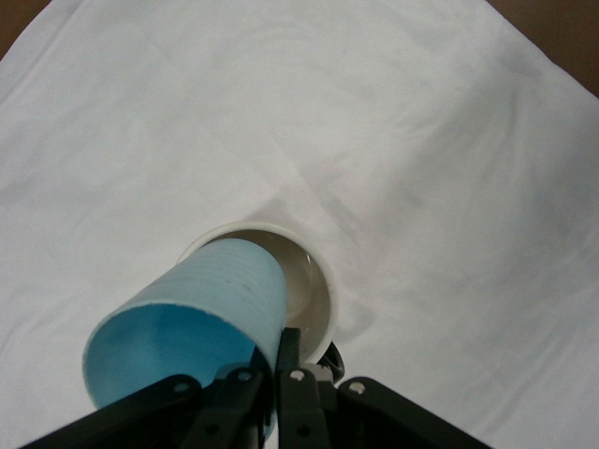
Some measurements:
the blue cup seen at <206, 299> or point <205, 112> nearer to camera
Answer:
the blue cup seen at <206, 299>
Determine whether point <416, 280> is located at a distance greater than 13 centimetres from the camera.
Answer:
yes
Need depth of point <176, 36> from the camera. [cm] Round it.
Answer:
28 centimetres
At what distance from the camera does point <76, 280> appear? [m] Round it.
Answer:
0.28 metres
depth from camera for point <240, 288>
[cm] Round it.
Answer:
15 centimetres
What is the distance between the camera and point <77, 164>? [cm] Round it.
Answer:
28 centimetres
